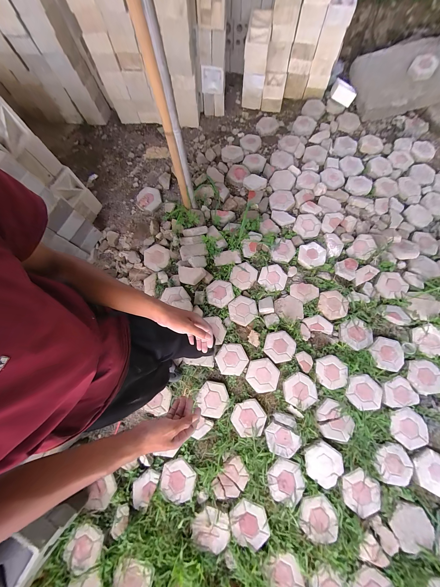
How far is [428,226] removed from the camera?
1.708 meters

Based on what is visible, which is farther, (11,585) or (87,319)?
(11,585)

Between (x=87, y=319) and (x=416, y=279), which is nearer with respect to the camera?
(x=87, y=319)

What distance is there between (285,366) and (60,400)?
4.175 feet

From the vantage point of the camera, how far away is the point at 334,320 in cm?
138.8

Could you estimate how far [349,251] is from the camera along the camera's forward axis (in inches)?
60.37

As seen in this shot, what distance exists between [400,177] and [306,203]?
3.335 ft

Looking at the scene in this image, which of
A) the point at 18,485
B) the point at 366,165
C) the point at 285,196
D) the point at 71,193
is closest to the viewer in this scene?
the point at 18,485

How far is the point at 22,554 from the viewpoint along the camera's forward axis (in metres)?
0.857

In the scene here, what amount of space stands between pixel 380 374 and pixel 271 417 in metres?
0.744

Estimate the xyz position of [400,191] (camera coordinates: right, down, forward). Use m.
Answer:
(1.654, -0.934, 1.808)

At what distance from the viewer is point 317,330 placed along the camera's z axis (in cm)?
139.6

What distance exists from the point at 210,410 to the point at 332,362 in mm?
854

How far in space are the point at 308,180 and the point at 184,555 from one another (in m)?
2.691

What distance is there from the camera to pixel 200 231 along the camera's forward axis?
154.9cm

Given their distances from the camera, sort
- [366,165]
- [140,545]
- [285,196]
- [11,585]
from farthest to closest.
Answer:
[366,165]
[285,196]
[140,545]
[11,585]

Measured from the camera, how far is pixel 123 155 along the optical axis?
1.863 meters

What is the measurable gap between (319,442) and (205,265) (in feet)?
4.419

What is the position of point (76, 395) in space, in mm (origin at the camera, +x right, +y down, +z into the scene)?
(-232, 165, 320)

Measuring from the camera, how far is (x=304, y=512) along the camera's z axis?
104.8 cm

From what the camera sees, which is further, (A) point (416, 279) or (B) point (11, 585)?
(A) point (416, 279)

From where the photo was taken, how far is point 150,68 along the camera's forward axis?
892mm

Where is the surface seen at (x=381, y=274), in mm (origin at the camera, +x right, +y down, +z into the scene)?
(1195, -143, 1461)
